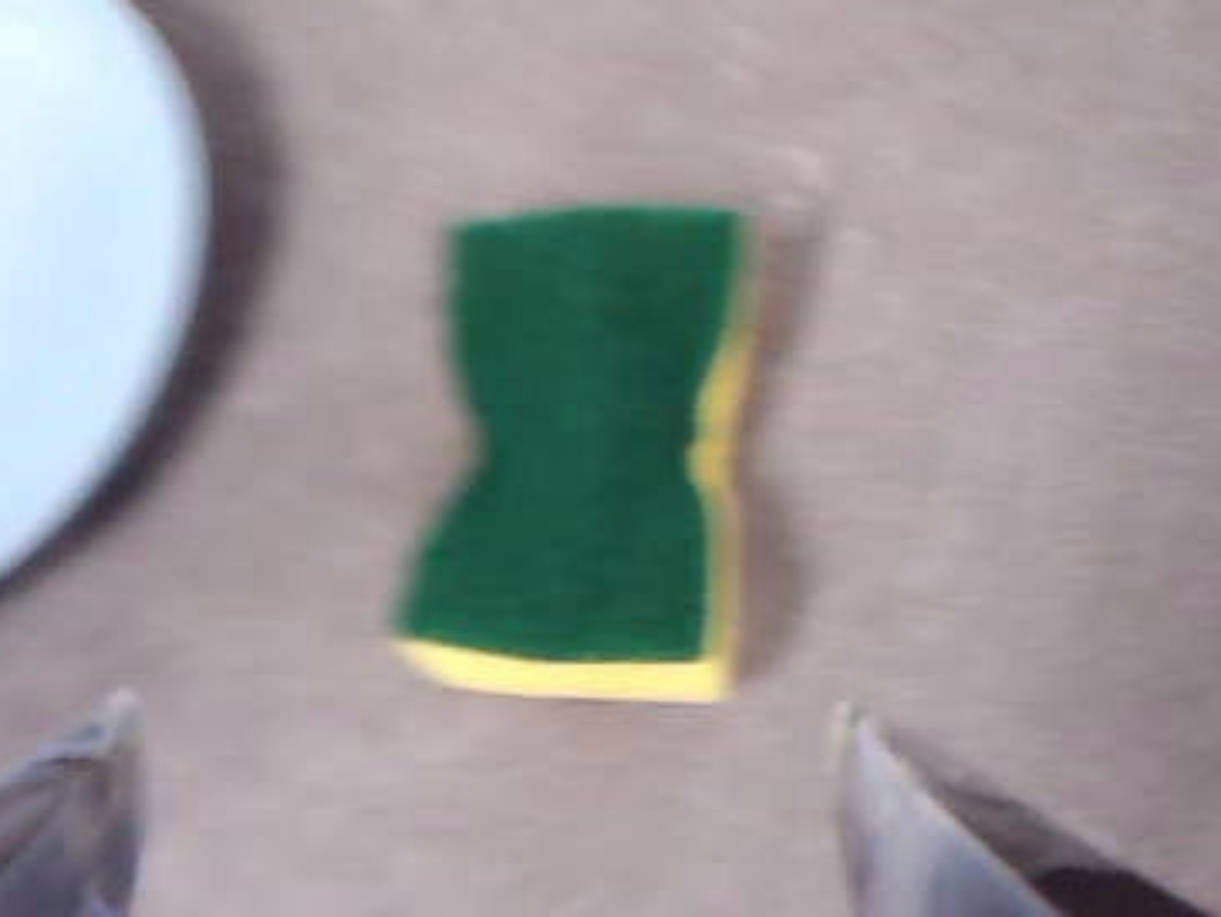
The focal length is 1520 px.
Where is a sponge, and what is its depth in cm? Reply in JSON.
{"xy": [578, 568], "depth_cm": 30.1}
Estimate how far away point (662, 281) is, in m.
0.32
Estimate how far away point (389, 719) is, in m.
0.34
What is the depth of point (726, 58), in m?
0.37
